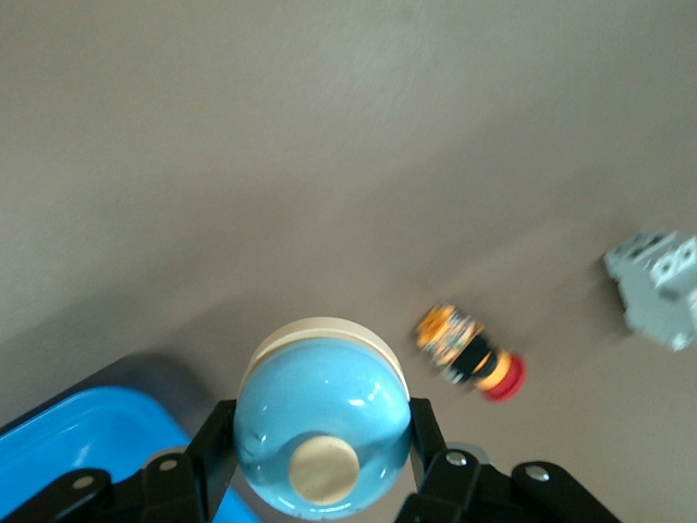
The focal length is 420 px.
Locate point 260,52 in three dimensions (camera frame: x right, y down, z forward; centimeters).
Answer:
(-5.2, -12.0, 24.0)

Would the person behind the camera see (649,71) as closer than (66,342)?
No

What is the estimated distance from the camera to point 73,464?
0.28m

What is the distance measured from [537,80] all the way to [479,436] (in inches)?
10.67

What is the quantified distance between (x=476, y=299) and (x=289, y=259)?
0.456ft

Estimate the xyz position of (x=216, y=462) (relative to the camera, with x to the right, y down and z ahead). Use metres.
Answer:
(-0.041, 0.060, 0.126)

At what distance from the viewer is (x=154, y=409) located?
249 millimetres

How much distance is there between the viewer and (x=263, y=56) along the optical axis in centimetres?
24.0

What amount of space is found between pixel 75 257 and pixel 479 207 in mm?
258

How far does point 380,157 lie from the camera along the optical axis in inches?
10.57

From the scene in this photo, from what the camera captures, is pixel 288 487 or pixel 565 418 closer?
pixel 288 487

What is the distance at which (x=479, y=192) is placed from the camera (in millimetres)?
287

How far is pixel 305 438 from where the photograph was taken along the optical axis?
0.12m

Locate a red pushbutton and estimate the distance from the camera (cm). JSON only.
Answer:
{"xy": [471, 352], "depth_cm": 28.4}

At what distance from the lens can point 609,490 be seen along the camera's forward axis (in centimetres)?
39.0

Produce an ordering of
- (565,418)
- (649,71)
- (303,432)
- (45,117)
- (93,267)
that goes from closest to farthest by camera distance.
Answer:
(303,432) → (45,117) → (93,267) → (649,71) → (565,418)

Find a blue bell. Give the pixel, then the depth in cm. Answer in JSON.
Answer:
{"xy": [320, 435], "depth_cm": 11.7}

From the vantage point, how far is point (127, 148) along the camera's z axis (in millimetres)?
239

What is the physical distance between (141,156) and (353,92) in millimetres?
130
